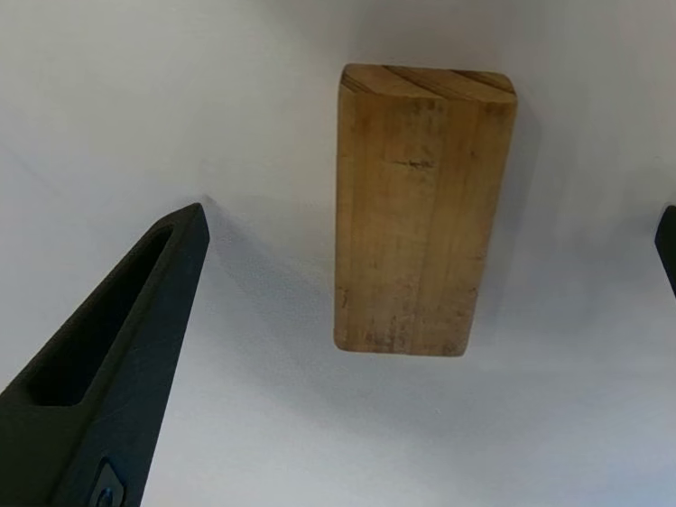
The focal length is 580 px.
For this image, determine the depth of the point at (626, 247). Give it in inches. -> 5.1
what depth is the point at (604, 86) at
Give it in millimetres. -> 111
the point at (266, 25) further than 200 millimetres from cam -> no
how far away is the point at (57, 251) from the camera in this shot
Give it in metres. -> 0.141
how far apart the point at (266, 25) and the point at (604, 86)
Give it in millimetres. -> 66
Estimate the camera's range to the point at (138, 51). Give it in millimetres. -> 114
